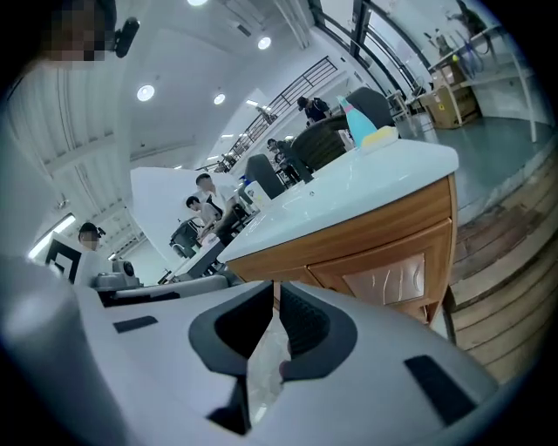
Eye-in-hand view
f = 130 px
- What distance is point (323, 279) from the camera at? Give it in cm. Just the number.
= 27.3
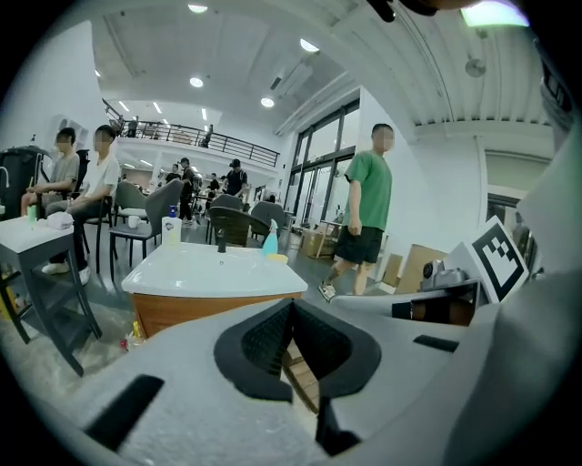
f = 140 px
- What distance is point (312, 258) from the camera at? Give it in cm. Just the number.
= 252.4
